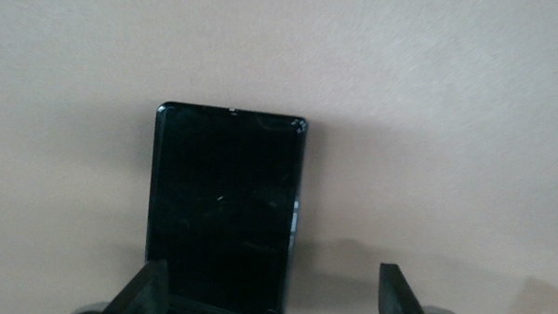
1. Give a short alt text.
Glossy rectangular object on a plain surface
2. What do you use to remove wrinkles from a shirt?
An iron
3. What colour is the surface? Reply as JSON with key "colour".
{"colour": "beige"}
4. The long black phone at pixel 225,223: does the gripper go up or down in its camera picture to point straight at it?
Up.
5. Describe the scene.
A flat, glossy rectangular object with rounded corners lies on a plain, light surface. Dark gripper fingertips show at the bottom edge, and soft shadows fall across the surface.
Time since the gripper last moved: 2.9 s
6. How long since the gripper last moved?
2.9 s
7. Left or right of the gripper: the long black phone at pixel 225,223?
Left.
